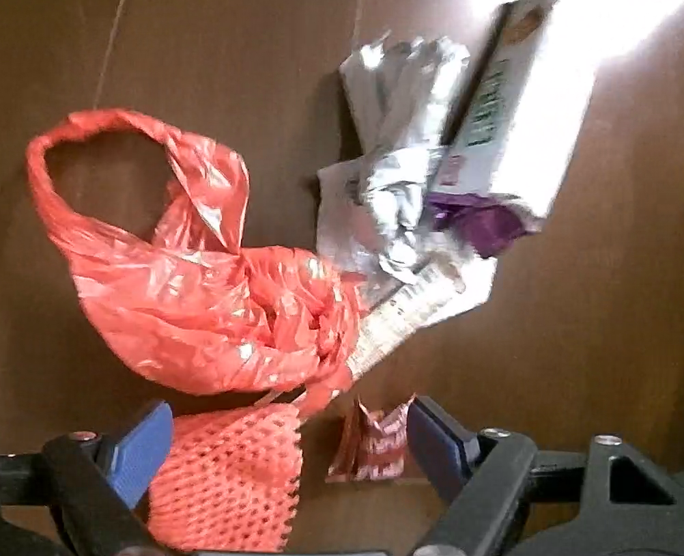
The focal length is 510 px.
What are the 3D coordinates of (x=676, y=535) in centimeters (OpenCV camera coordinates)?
(5.0, 3.7, 5.7)

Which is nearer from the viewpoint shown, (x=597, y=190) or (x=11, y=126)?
(x=11, y=126)

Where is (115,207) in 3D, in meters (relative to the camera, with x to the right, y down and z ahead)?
(-0.124, -0.039, 0.261)

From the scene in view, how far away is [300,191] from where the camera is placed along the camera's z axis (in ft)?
0.933

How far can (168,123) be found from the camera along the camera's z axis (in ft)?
0.869

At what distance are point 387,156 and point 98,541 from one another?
22.6cm

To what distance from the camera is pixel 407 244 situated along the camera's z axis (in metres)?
0.263

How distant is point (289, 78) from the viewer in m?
0.279

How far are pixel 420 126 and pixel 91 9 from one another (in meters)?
0.205

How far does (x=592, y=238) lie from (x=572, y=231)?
0.062 feet

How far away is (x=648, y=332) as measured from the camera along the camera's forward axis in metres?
0.347

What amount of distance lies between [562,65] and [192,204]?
0.770 ft

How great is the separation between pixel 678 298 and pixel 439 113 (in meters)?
0.269

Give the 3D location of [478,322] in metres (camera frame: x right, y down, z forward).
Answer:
(0.086, 0.028, 0.312)

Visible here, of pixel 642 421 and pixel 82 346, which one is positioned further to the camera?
pixel 642 421

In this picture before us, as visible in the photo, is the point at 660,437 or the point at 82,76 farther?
the point at 660,437

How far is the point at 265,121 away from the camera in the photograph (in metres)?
0.278

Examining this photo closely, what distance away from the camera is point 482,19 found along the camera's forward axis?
0.304m

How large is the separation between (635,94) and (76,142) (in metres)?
0.396

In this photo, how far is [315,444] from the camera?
293mm

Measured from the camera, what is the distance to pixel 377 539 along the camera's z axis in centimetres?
30.4
